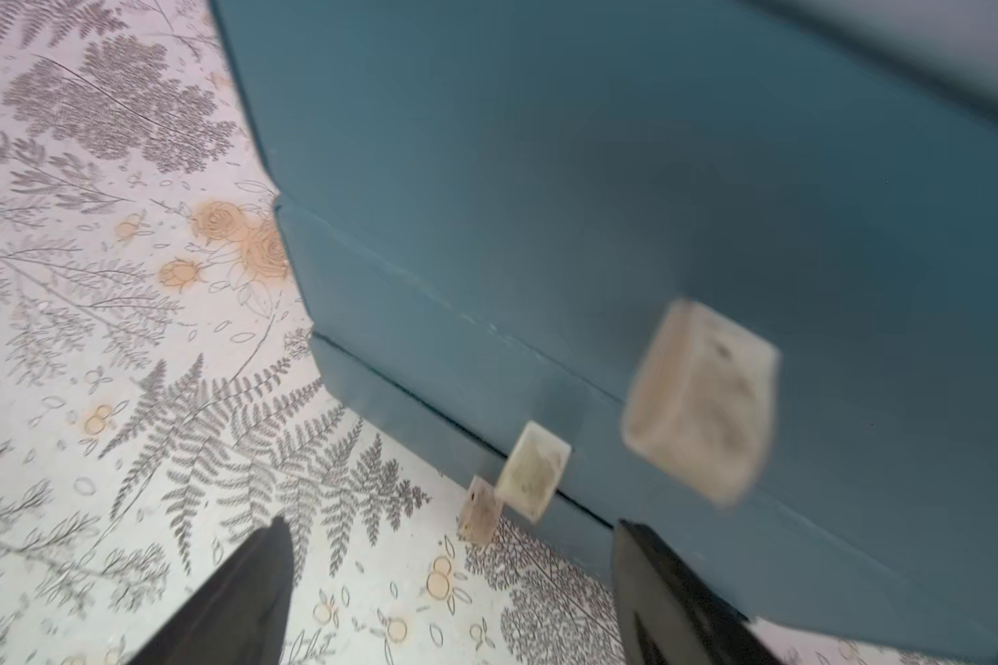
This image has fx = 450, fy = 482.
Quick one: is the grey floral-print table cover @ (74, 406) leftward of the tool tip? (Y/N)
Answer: Y
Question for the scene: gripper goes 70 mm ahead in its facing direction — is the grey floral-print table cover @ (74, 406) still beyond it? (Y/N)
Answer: Y
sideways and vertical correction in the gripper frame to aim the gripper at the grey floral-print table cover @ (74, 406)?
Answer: 189 mm left, 59 mm down
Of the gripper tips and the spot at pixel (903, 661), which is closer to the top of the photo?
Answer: the gripper tips
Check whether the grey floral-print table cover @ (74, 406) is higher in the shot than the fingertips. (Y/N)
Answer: Y
